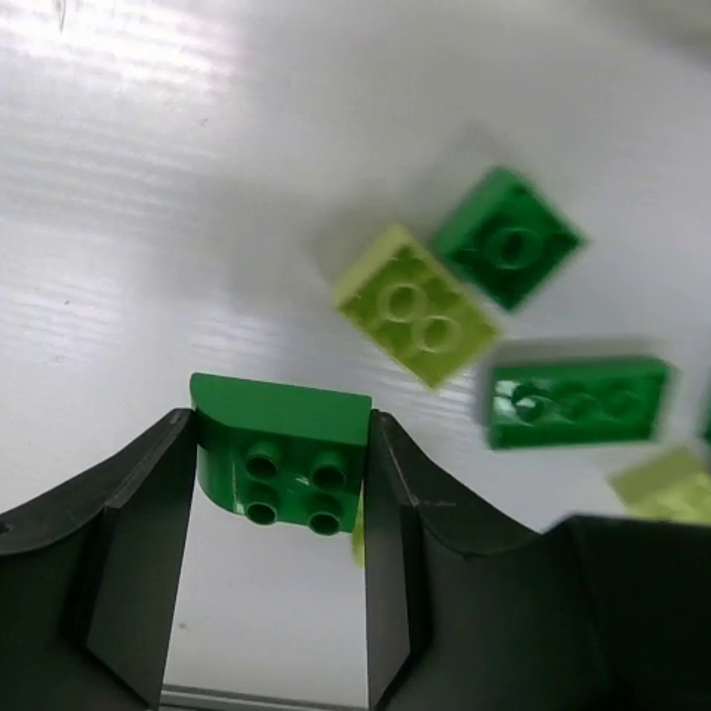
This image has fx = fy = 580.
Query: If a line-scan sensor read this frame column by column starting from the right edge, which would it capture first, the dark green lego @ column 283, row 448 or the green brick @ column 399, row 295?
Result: the green brick
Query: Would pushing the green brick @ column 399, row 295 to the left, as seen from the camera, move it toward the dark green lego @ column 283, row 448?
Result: yes
